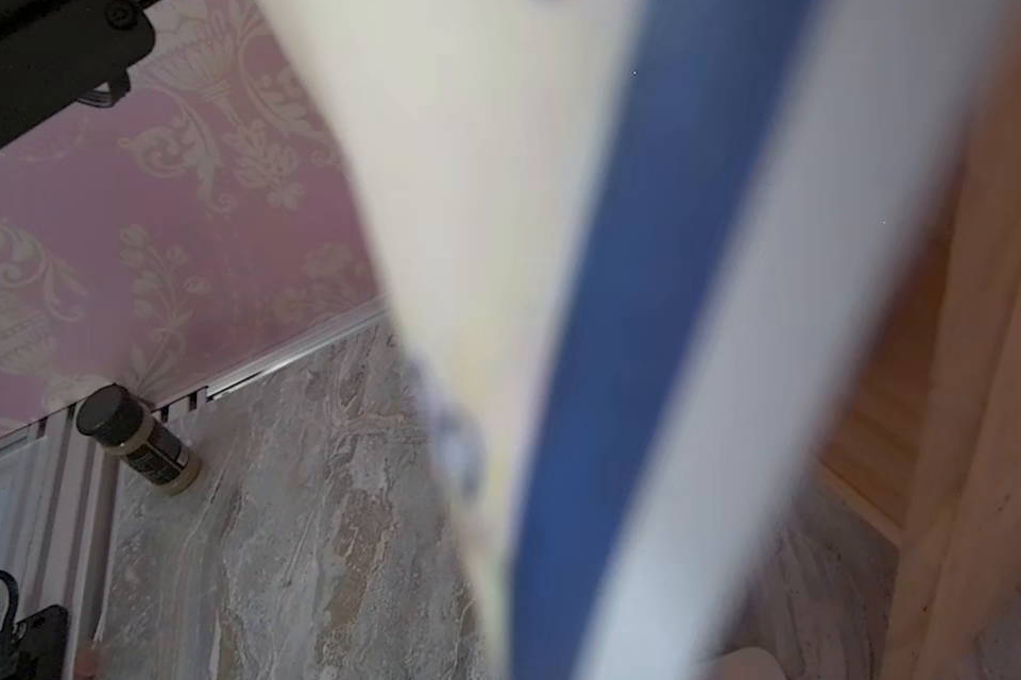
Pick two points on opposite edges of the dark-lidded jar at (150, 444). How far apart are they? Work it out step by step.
True span: about 10.9 cm
Edges: (84, 397), (194, 476)
Apparent span = sqrt((194 - 84)^2 + (476 - 397)^2) = 135 px
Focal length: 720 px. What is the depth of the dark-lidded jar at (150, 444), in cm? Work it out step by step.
Distance = focal length * true span / apparent span = 720 * 10.9 / 135 = 58.1 cm
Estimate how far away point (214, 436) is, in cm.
65.5
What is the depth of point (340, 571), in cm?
53.4
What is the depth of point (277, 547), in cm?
56.3
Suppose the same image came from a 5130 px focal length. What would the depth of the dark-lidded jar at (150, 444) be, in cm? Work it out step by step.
Distance = focal length * true span / apparent span = 5130 * 10.9 / 135 = 414.2 cm
